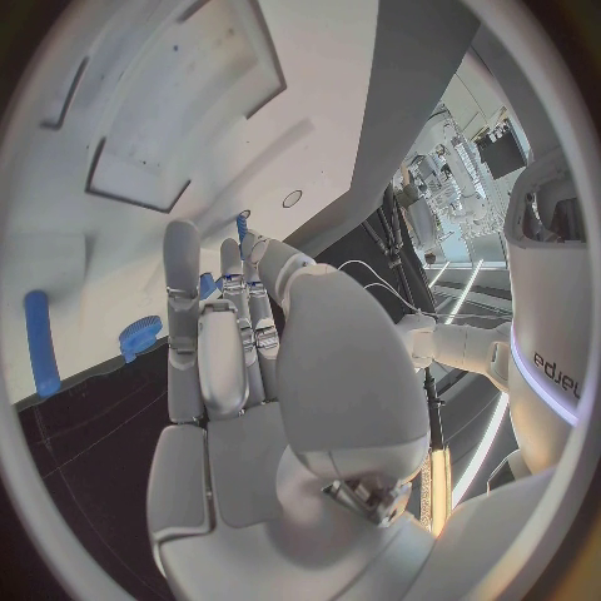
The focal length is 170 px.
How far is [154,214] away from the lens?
0.230ft

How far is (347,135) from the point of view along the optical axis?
116 mm

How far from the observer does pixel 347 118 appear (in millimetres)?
96

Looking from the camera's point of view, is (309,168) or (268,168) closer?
(268,168)

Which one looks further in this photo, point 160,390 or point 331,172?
point 160,390

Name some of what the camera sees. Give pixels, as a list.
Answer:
- long blue bar [40, 342]

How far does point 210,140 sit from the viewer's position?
0.051m

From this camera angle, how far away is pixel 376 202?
1.470 feet

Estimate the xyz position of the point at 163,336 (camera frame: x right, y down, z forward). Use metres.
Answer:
(-0.254, 0.056, 0.267)

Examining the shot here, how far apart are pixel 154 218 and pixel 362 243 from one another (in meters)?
0.692

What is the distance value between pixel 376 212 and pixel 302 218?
59.5 cm

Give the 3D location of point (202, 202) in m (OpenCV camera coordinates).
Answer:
(-0.057, -0.049, 0.089)

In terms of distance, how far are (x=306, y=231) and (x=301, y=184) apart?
15.5 centimetres

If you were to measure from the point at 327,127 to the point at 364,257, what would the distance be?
614 millimetres

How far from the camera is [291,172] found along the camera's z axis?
0.122 m

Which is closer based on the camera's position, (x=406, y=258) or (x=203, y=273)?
(x=203, y=273)

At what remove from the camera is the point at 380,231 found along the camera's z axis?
65.1 centimetres

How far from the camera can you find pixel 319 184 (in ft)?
0.559
